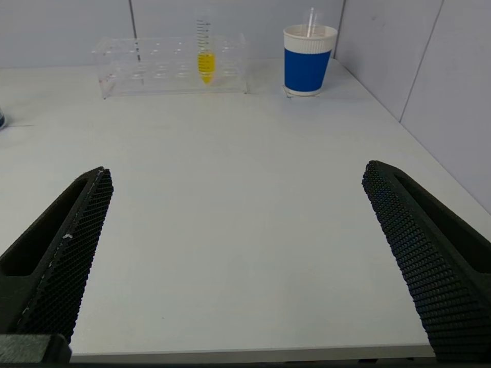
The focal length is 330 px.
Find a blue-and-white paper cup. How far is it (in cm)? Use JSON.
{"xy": [308, 50], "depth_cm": 46.8}
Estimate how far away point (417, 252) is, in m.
0.091
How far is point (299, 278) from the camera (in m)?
0.249
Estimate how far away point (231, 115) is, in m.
0.473
